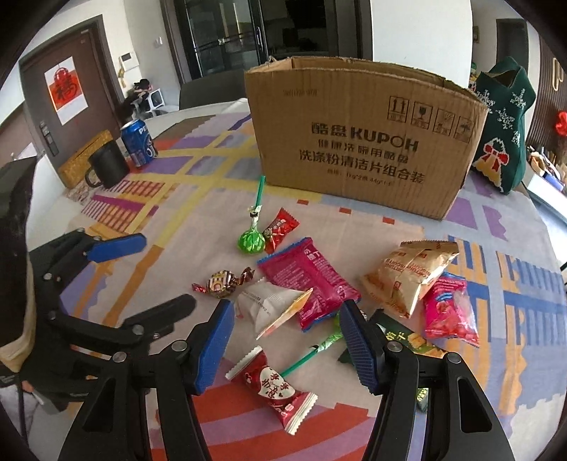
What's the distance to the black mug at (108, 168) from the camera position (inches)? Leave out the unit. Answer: 14.0
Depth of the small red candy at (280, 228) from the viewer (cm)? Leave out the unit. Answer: 21.4
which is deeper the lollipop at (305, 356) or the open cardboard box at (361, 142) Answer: open cardboard box
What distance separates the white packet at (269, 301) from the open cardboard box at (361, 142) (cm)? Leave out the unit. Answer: 16.4
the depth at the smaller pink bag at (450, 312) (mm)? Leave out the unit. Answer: 127
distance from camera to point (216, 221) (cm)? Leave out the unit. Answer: 25.3
